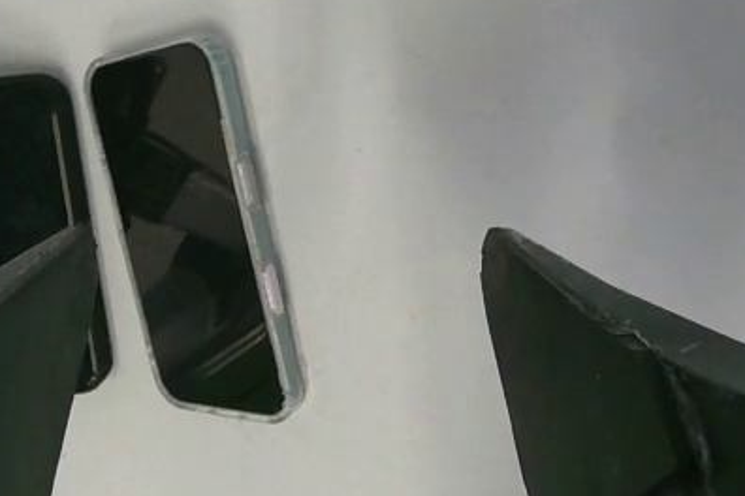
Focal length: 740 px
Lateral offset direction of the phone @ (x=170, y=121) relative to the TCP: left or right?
Left
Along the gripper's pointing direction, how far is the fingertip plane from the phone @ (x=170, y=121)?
106mm
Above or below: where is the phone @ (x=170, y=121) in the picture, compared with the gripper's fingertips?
Above
